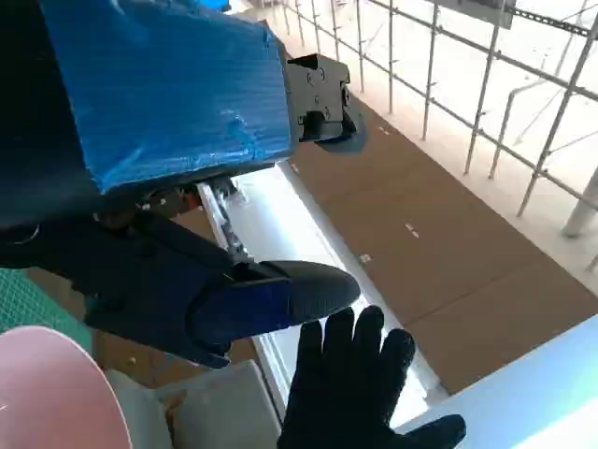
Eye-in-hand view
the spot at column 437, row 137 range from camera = 3052 millimeters
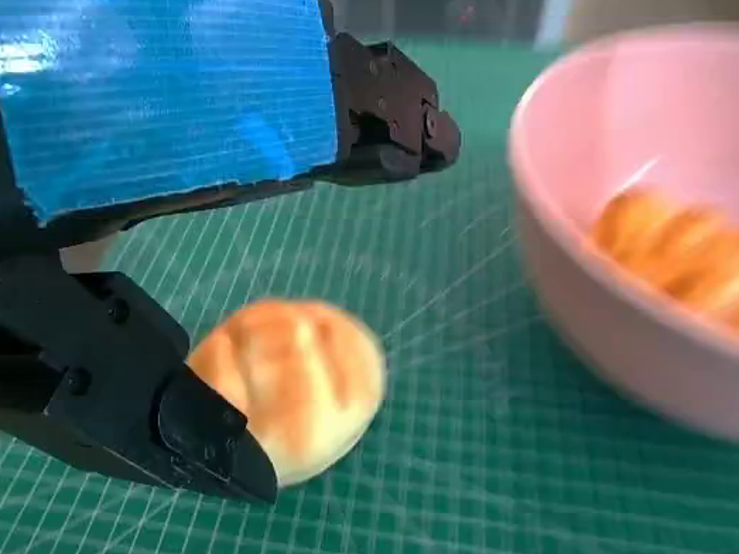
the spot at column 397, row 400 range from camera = 240 millimeters
